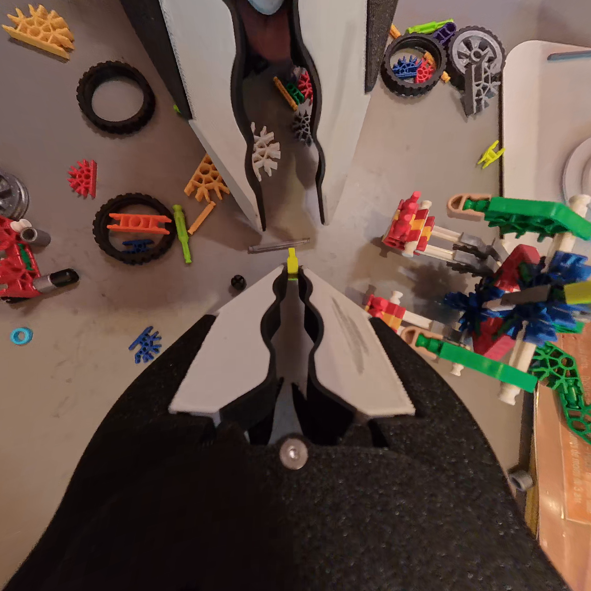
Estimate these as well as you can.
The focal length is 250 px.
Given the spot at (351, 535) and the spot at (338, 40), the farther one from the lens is the spot at (338, 40).
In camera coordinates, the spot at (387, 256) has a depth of one hundred seventy-one millimetres.
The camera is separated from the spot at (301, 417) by one hundred fifty-nine millimetres.
